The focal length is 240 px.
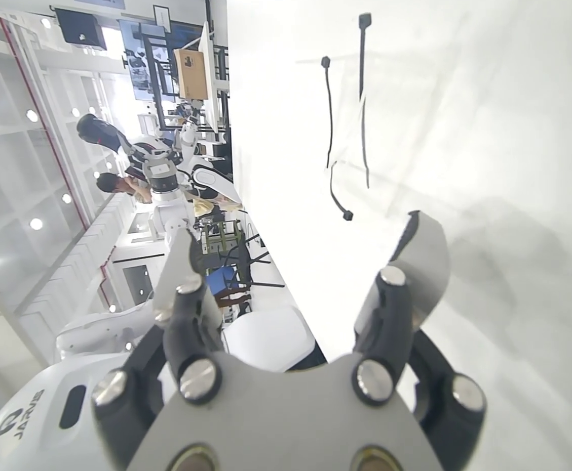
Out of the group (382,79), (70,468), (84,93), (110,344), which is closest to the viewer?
(382,79)

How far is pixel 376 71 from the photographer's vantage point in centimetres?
14.4

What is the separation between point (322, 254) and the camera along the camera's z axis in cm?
25.3

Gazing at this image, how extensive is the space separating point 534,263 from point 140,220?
22.561 ft

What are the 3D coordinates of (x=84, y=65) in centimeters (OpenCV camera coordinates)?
(-379.9, -325.4, 429.0)

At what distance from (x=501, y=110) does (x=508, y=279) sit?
7.2 cm

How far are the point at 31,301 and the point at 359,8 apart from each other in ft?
18.930

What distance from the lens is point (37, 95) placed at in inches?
158.04

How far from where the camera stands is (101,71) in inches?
171.65

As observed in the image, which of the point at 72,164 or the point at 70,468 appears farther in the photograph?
the point at 72,164

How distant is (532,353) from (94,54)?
6553mm

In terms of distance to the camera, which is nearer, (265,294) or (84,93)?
(265,294)

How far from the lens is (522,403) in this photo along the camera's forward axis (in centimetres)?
9.9

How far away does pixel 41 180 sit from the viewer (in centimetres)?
419.2

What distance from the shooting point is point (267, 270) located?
3303 millimetres

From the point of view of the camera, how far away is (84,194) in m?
4.934

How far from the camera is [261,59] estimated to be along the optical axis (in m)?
0.353

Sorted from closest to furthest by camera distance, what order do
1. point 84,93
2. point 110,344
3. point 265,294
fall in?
point 110,344, point 265,294, point 84,93

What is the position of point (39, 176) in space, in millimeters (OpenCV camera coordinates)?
(-4354, -1065, 4156)

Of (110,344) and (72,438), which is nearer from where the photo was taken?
(72,438)

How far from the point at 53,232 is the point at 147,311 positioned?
5402 millimetres

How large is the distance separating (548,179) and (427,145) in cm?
5.4

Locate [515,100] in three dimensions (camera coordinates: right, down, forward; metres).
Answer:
(0.092, -0.054, 0.084)
